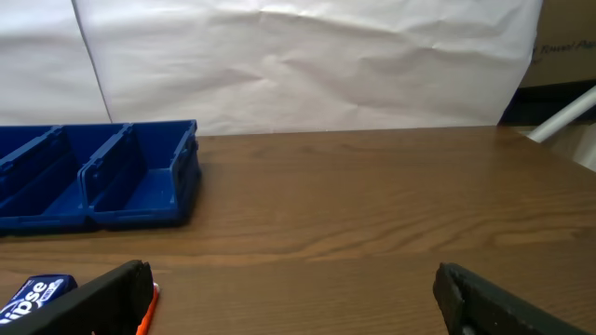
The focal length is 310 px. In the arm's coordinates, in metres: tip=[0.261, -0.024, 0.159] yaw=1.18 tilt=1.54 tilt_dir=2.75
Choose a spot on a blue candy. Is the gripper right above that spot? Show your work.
Blue candy: pixel (33, 297)
Where the gripper would land: below the picture
Error right in the picture: about -0.222 m
Error up in the picture: about 0.092 m
Picture right, in the arm's axes = (cos(yaw), sin(yaw)) = (cos(1.18), sin(1.18)) = (0.381, 0.925)
Picture up, in the arm's axes = (-sin(yaw), cos(yaw)) = (-0.925, 0.381)
Move = error right * picture right + error up * picture up = -0.222 * (0.381, 0.925) + 0.092 * (-0.925, 0.381) = (-0.170, -0.170) m
Goal = tip + move = (0.261, -0.024) + (-0.170, -0.170) = (0.091, -0.194) m
Distance to move = sqrt((-0.170)^2 + (-0.170)^2) = 0.240 m
Lined up (within 0.02 m)? 0.240 >= 0.02, so no
